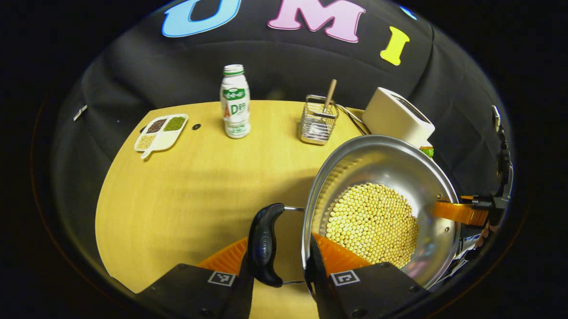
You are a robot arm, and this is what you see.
> What is the distance between the camera and the point at <218, 84>?
19.0 inches
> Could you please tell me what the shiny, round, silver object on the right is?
It is a metal pot holding a layer of pale yellow beans.
> Tell me how far into the scene the point at <349, 236> sits, measured from the camera.
6.3 inches
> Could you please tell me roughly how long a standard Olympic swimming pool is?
50 meters
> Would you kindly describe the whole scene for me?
A wide-angle camera looks over a light wooden table set against a dark fabric backdrop with colorful letters on it. On the table are a white and green bottle, a small divided dish, a wire basket and a white appliance that looks like a toaster. In front, gripper fingers with orange parts are beside a metal pot of pale yellow beans.
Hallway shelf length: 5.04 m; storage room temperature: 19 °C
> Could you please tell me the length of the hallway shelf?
5.04 m
> I want to know how far the spot at <263, 243> is from the camera.
3.7 inches
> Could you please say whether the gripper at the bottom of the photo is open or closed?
It looks open.
> Need the closer of the point at <401, 204> and the point at <267, 126> to the camera.
the point at <401, 204>
